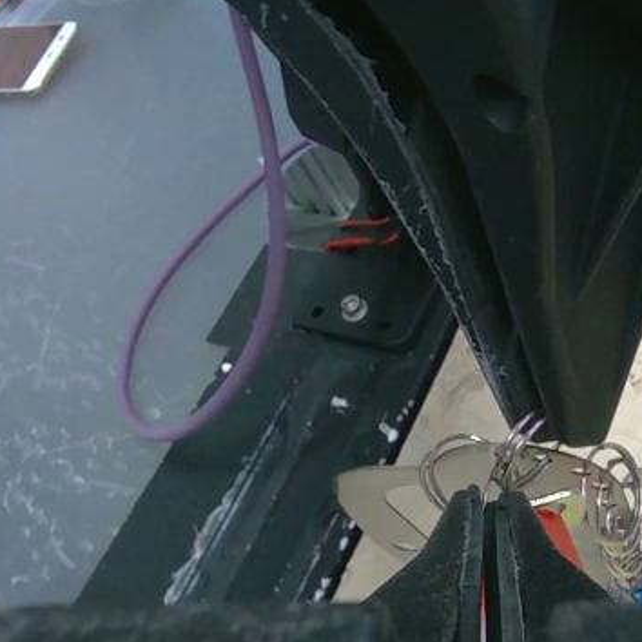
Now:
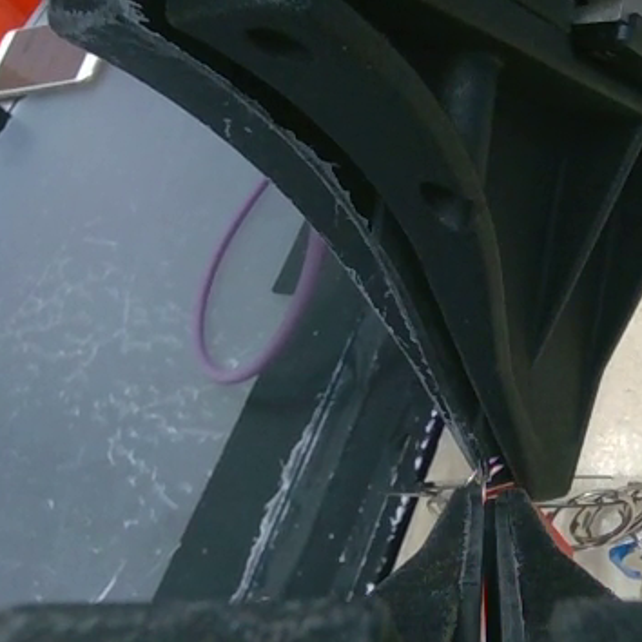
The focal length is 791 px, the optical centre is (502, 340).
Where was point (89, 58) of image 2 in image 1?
[39, 70]
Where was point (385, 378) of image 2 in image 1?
[318, 447]
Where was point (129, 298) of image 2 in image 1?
[50, 329]
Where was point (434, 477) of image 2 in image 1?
[356, 564]
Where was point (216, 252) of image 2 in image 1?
[151, 292]
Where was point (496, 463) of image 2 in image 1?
moved
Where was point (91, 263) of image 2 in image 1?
[13, 287]
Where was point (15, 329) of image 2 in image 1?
out of view
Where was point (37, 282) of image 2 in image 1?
out of view
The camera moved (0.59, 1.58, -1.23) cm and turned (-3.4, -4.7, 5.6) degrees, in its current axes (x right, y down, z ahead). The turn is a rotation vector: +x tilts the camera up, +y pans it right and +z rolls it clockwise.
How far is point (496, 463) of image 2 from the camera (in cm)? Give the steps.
Match in image 1: it moved, so can't triangulate
Depth by eye: about 15.6 cm
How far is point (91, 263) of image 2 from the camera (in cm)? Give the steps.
Match in image 1: (13, 287)
Lens distortion: small
Without the rotation = (13, 287) rotated by (3.4, 4.7, -5.6) degrees = (92, 286)
Disparity in y = 286 - 263 = 23 px
Pixels from centre = 286 - 340 = -54 px
Depth = (focal length * move down - pixels from centre * move ahead) / disparity = (791 * 1.58 - (-54) * (-1.23)) / 23 = (1249.78 - 66.42) / 23 = 1183.36 / 23 = 51.5 cm
